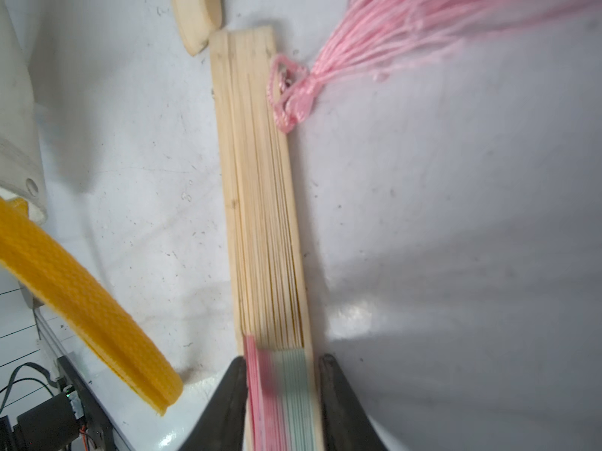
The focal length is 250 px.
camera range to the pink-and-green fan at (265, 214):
9.0 cm.
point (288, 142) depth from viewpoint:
8.9 cm.
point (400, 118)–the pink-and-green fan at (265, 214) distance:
5.0 cm.
